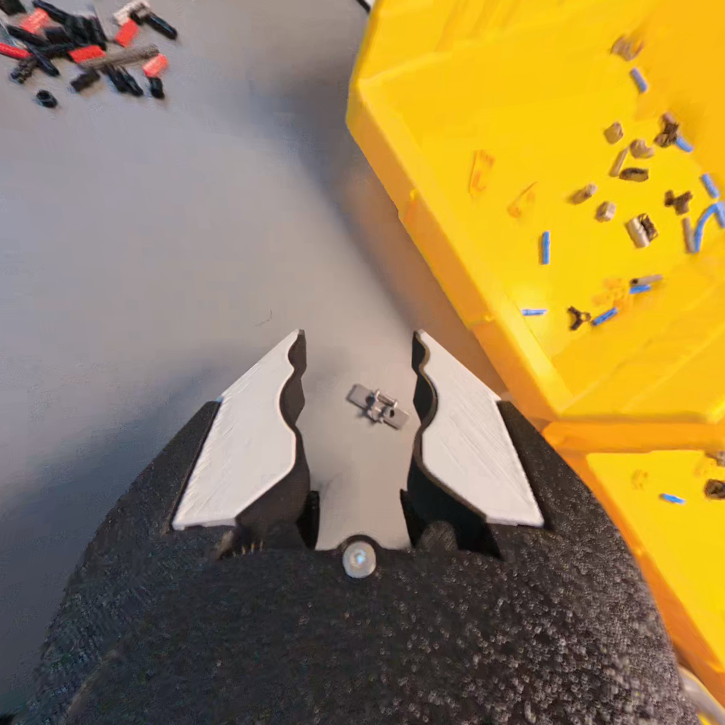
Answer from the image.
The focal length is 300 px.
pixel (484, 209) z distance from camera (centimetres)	21.4
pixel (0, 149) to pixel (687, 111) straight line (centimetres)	47.9
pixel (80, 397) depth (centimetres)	16.0
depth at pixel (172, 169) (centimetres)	18.1
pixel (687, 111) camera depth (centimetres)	25.0
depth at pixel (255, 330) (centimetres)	18.1
